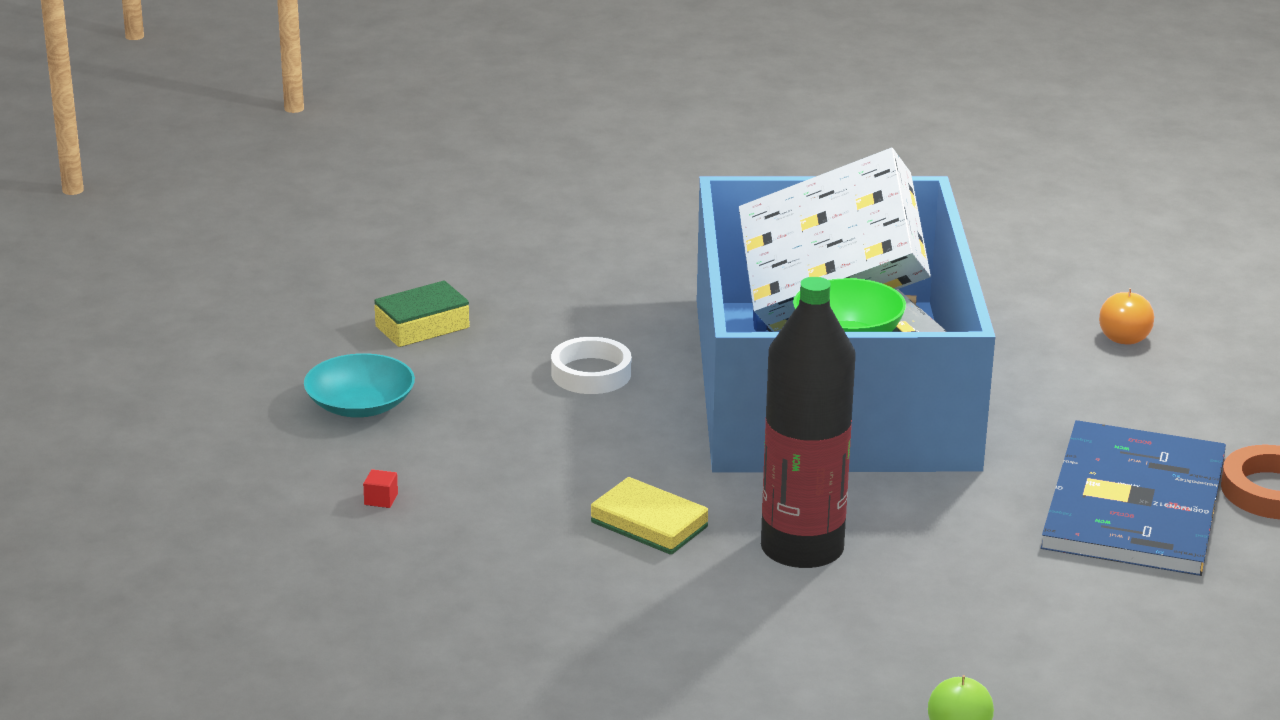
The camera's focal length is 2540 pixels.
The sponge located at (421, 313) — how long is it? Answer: 0.11m
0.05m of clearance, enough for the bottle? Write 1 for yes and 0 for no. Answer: 0
